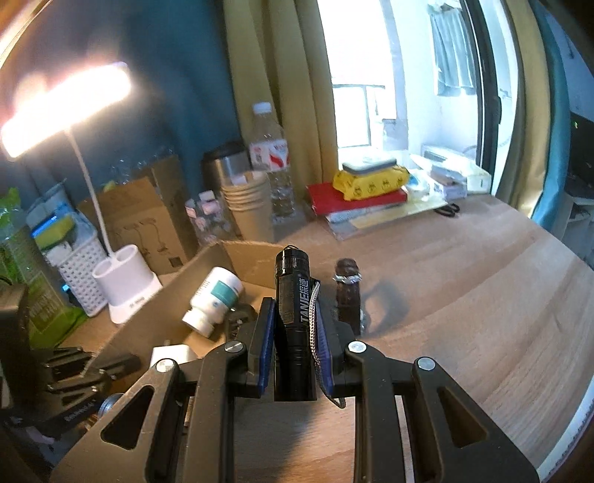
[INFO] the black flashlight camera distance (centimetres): 12.5
